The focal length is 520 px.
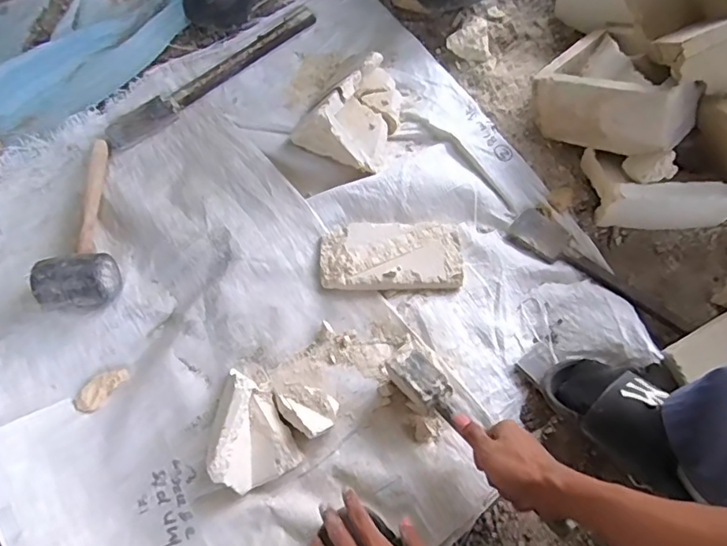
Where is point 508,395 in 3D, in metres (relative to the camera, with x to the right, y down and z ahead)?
(0.184, 0.156, 0.668)

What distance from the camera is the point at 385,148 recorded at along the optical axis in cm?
82.3

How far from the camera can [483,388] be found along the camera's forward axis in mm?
672

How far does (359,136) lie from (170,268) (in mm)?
342

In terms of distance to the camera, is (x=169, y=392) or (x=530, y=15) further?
(x=530, y=15)

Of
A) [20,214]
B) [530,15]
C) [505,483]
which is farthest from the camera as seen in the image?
[530,15]

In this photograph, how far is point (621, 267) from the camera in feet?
2.466

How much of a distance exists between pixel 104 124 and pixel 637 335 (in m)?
0.866

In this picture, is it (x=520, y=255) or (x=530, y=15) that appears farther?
(x=530, y=15)

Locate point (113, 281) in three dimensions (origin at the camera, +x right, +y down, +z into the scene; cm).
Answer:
(-33.9, 1.1, 71.0)

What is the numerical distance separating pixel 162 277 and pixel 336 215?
0.267 meters

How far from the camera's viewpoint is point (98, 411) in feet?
2.280

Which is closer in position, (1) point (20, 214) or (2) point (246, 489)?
(2) point (246, 489)

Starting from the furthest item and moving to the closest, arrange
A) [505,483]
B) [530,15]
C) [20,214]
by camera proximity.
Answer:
1. [530,15]
2. [20,214]
3. [505,483]

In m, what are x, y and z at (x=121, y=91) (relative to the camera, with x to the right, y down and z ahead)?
(-0.406, -0.303, 0.877)

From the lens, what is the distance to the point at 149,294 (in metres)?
0.750

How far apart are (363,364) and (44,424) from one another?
41.3 centimetres

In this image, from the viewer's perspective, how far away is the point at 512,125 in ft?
2.755

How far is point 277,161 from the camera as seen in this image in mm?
824

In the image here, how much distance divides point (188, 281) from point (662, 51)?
709 mm

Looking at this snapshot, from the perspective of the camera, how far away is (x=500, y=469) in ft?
1.725

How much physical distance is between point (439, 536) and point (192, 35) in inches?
35.62

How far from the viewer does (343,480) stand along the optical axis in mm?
633
